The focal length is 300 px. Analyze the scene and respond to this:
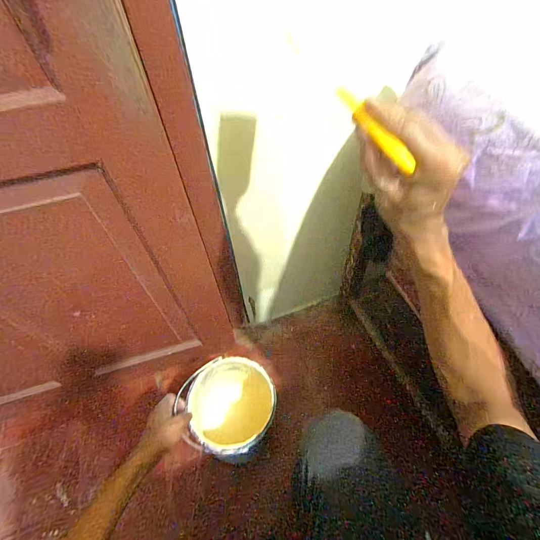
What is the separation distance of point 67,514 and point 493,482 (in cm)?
82.5

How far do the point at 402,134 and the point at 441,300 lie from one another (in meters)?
0.18

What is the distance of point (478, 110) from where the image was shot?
33.5 centimetres

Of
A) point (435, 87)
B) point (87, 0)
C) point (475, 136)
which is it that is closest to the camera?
point (87, 0)

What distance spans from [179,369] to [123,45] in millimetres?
749

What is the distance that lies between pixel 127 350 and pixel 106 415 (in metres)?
0.16

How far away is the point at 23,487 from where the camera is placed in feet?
2.19

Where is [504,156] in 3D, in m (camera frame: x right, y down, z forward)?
(0.245, -0.118, 0.312)

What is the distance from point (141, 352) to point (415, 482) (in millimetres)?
666

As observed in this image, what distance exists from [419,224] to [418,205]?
0.02m

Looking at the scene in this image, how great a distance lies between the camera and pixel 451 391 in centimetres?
36.9

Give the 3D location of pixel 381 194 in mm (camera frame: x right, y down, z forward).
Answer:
(105, -71, 282)

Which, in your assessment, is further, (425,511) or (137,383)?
(137,383)

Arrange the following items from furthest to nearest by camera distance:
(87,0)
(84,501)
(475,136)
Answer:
(84,501), (475,136), (87,0)

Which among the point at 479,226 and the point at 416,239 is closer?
the point at 416,239

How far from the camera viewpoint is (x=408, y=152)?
0.823 ft

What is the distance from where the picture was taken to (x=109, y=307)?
72.3cm

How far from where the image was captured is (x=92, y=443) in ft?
2.37

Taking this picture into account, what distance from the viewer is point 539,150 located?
290 mm

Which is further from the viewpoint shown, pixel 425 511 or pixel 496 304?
pixel 425 511

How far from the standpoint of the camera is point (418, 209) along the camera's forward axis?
275 millimetres

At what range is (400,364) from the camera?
2.209 ft

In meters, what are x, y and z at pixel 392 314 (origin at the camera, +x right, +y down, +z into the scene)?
(0.287, 0.104, 0.703)
